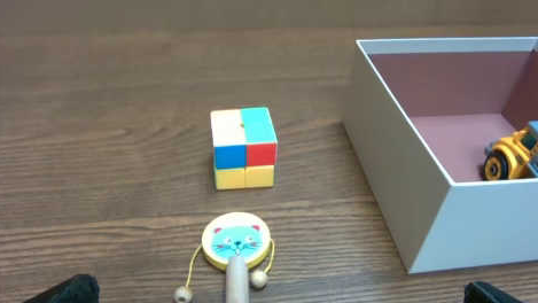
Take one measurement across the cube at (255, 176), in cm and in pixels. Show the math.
True size ≈ 2.4 cm
Edge pixels: (244, 176), (273, 176)
Size in pixels = 273 − 244 = 29 px
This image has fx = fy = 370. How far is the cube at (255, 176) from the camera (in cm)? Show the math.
Distance = focal length × true size ÷ size in pixels = 370 × 2.4 ÷ 29 = 30.6 cm
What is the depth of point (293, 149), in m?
0.36
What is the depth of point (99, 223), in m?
0.29
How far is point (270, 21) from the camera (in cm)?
57.4
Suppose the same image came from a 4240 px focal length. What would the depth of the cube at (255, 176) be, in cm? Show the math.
Distance = focal length × true size ÷ size in pixels = 4240 × 2.4 ÷ 29 = 350.9 cm
